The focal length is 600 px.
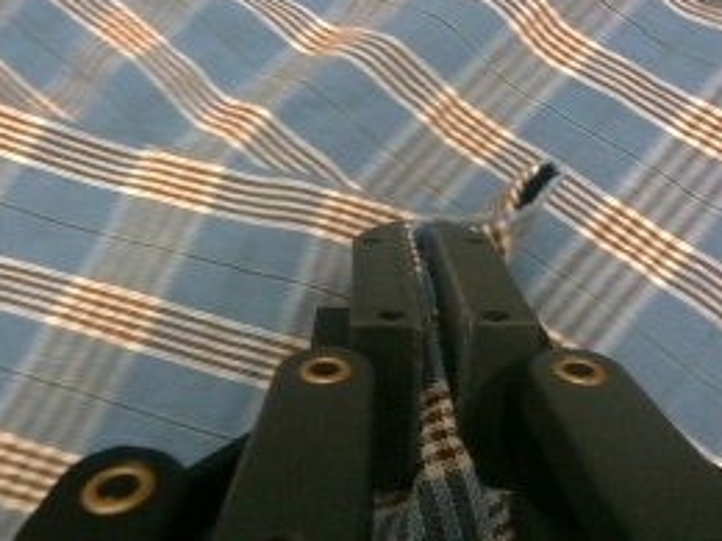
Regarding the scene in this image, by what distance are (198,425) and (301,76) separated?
0.293ft

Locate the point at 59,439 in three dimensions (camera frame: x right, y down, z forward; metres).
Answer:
(-0.054, 0.030, 0.108)

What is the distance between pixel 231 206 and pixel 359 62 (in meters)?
0.05

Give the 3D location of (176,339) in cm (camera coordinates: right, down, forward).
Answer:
(-3.6, 1.3, 11.7)

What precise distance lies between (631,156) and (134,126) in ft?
0.40

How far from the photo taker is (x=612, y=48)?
149 millimetres

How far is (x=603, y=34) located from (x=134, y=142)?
12.0cm

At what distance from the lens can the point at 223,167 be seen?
0.14 meters

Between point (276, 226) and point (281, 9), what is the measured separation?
0.07 m

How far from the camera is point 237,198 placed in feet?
0.42

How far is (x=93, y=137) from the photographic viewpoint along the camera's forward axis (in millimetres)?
148

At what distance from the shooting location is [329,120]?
0.468 feet

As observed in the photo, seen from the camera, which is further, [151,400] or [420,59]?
[420,59]

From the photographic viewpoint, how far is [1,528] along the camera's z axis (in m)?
0.10

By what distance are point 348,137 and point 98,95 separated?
7.0 centimetres

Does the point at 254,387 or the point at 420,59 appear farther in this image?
the point at 420,59

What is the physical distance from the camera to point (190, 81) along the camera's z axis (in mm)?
156

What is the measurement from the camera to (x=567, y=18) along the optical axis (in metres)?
0.15

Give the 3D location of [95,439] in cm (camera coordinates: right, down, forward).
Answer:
(-4.7, 3.0, 10.8)

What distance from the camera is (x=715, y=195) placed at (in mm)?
132
